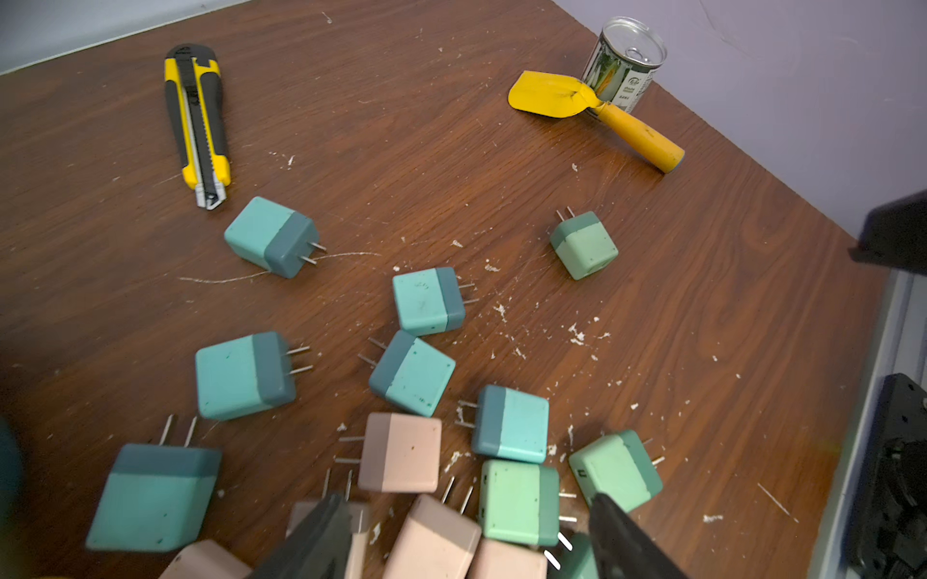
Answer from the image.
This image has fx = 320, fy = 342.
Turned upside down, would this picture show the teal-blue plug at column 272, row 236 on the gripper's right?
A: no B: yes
B
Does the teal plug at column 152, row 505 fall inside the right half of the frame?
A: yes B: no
B
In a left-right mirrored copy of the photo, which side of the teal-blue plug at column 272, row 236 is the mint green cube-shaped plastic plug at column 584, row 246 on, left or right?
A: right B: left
B
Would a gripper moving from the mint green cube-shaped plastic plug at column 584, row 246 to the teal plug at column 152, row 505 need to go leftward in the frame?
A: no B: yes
B
